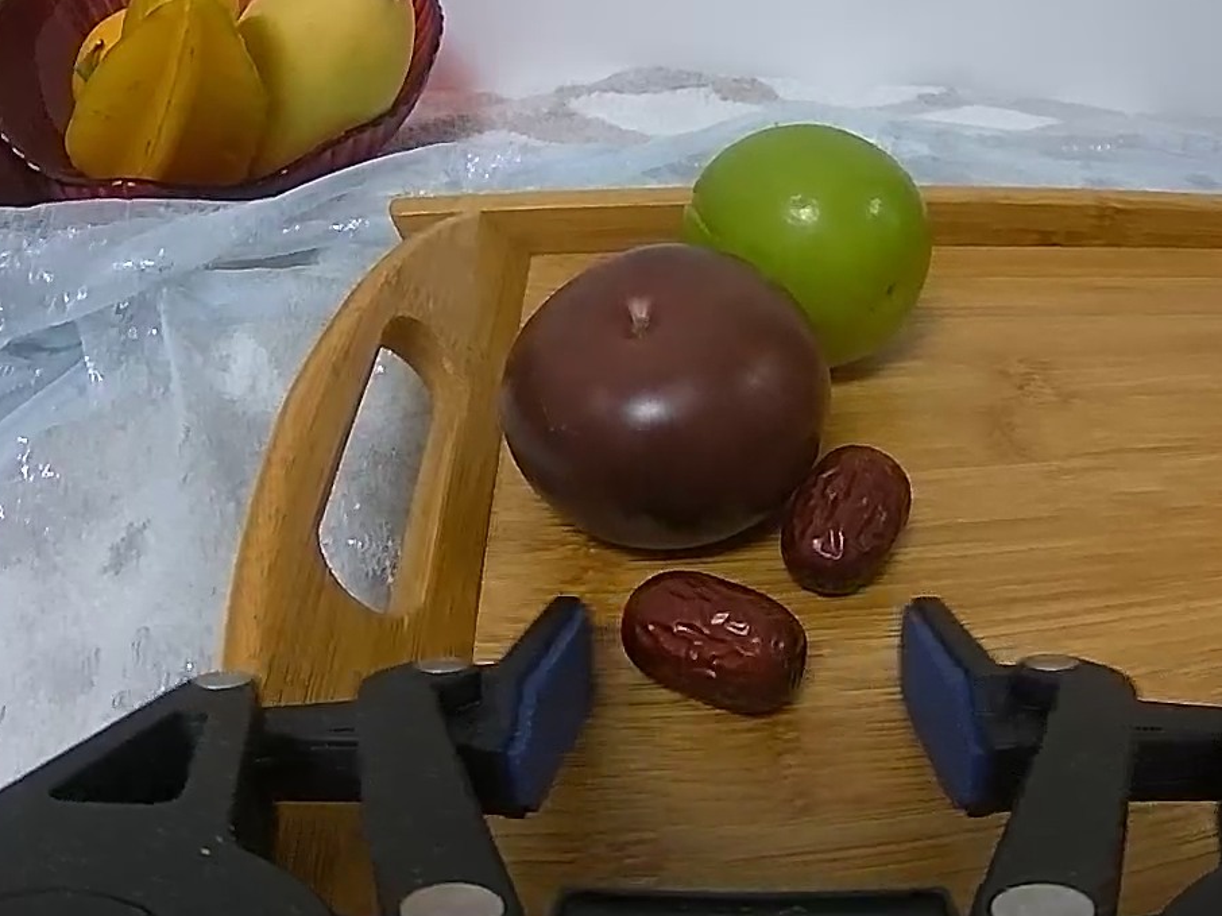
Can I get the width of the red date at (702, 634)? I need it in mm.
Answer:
20 mm or so.
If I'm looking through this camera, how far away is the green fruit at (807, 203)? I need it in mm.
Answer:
Its depth is about 224 mm.
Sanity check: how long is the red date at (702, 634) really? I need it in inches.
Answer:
Around 1.2 in long.
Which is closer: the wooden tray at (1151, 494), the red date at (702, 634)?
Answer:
Looks like the red date.
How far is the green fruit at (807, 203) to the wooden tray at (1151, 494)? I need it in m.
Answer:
I'd say 0.103 m.
